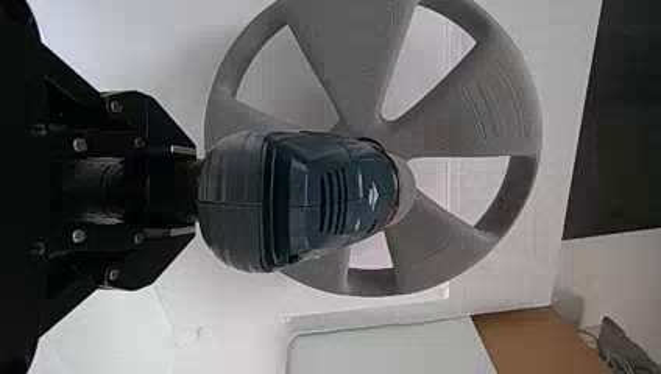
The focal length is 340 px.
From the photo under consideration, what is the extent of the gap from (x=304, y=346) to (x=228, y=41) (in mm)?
1139

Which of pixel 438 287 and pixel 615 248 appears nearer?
pixel 438 287

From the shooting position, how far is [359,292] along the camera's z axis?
0.351 meters

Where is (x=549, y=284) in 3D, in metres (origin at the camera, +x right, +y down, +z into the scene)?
(0.783, 0.339, 1.188)

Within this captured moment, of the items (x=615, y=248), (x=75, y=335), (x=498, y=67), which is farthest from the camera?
(x=615, y=248)

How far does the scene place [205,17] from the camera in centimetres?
32.8

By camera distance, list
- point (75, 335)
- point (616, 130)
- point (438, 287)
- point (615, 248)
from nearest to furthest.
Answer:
point (75, 335) → point (438, 287) → point (616, 130) → point (615, 248)

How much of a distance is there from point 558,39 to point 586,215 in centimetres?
61.9

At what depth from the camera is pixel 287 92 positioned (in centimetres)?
35.8

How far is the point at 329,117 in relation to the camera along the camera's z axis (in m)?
0.368

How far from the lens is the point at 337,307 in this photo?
1.538 ft

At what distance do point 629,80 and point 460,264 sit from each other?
1.049 metres

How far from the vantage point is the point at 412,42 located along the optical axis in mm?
340

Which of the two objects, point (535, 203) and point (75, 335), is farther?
point (535, 203)

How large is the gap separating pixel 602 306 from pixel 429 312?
74.3cm

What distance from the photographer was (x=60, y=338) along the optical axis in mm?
306

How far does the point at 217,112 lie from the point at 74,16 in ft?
0.624

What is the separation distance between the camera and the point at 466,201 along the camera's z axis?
3.435ft

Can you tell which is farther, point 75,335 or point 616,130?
point 616,130

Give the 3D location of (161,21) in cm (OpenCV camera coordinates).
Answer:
(-16.6, -16.6, 32.8)

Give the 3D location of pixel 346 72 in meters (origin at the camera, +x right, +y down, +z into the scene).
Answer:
(0.013, -0.090, 0.259)

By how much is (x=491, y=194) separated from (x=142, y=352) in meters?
0.979

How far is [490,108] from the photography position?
9.85 inches
